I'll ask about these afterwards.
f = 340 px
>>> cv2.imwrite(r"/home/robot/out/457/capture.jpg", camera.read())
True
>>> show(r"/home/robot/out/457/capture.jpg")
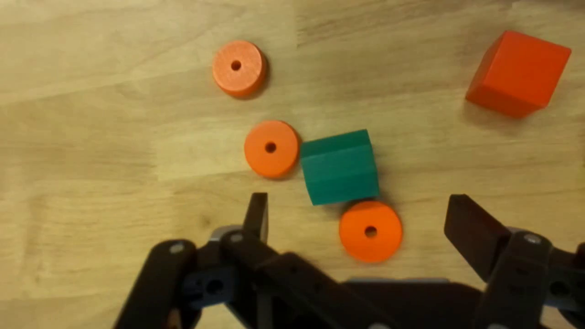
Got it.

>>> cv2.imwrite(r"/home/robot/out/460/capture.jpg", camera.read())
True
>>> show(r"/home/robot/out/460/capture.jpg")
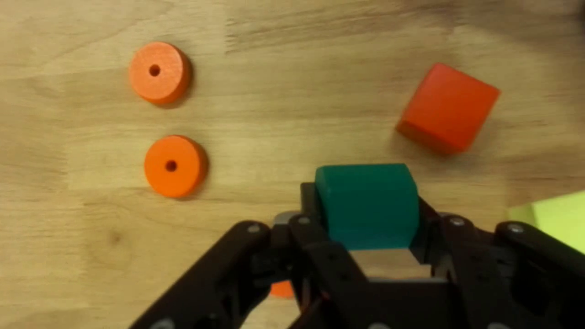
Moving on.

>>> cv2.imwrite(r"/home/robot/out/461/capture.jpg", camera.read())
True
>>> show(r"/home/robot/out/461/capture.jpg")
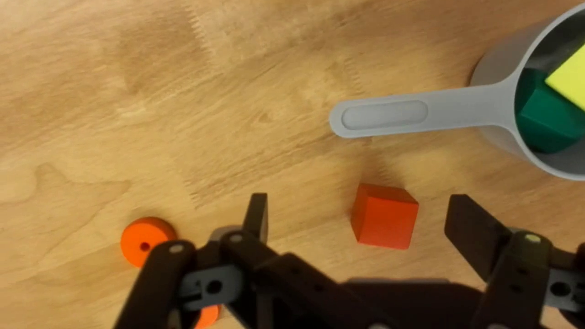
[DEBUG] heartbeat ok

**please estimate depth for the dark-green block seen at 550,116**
17.8 cm

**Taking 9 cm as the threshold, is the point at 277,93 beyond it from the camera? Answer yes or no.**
yes

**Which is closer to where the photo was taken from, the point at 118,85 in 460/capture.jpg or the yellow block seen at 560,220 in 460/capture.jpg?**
the yellow block seen at 560,220 in 460/capture.jpg

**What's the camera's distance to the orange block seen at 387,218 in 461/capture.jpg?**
20.6 cm

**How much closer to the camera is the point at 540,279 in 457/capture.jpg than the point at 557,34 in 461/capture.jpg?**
10.3 cm

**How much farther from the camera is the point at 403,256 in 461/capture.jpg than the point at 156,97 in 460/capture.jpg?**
4.6 cm

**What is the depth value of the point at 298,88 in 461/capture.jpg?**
21.5 cm

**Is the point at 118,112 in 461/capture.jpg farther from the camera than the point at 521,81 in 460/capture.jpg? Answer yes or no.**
yes

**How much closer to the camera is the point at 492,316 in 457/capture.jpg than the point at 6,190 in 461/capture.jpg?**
16.0 cm

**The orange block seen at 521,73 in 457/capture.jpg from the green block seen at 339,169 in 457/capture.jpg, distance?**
10.3 cm

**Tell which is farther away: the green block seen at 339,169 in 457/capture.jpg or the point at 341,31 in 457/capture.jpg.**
the point at 341,31 in 457/capture.jpg

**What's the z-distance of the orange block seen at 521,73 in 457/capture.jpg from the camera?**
17.0 cm

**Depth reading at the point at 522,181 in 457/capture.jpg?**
19.2 cm

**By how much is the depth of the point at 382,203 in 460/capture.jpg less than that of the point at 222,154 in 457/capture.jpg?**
9.1 cm

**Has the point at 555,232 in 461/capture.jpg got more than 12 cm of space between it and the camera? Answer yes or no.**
yes

